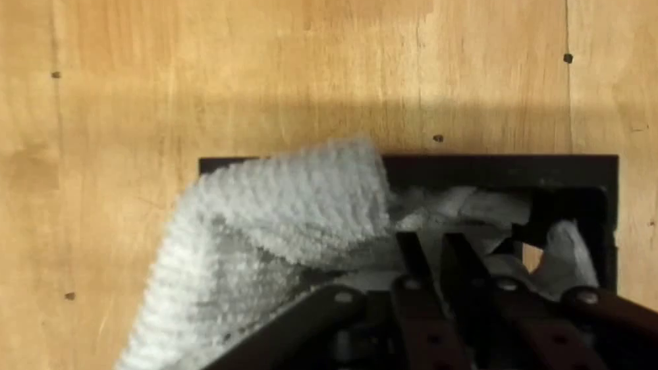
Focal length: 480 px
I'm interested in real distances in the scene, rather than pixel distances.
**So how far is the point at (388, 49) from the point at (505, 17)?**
about 6.9 cm

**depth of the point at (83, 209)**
about 29.9 cm

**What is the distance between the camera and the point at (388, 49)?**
about 28.3 cm

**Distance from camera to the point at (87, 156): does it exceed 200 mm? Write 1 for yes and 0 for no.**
1

